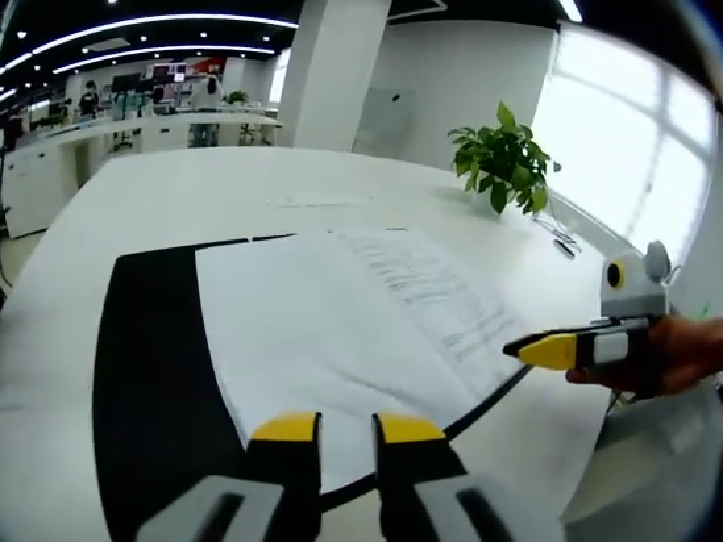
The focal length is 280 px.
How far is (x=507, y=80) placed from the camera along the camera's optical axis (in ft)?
6.354

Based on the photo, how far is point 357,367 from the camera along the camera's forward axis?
0.706 feet

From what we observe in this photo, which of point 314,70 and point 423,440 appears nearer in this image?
point 423,440

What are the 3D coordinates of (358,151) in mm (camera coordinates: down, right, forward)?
(-1663, -21, 3624)

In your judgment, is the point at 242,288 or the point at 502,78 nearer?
the point at 242,288

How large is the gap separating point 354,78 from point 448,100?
1.019 metres

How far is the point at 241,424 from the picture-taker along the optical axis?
5.96 inches

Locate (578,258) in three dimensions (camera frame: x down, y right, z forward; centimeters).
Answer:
(-6.3, 86.1, 85.0)

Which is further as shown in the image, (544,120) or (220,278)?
(544,120)

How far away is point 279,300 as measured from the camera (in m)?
0.263

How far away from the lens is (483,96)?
217.9cm

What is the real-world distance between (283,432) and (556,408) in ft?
0.966

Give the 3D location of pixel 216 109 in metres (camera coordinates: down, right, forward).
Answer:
(-2.540, -2.180, 3.333)

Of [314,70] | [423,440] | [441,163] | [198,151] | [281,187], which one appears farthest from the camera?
[441,163]

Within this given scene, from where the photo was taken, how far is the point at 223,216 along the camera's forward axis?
0.392 meters

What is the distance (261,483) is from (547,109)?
112.50 inches

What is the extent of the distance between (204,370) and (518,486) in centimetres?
27.1

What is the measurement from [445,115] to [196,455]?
3191 millimetres

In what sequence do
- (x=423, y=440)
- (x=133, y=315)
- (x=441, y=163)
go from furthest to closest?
(x=441, y=163) > (x=133, y=315) > (x=423, y=440)

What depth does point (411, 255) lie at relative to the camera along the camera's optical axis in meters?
0.401

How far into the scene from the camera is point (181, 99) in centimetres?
329.7

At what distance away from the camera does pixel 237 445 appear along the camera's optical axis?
0.140m

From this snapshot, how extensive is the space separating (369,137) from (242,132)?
2.506 m
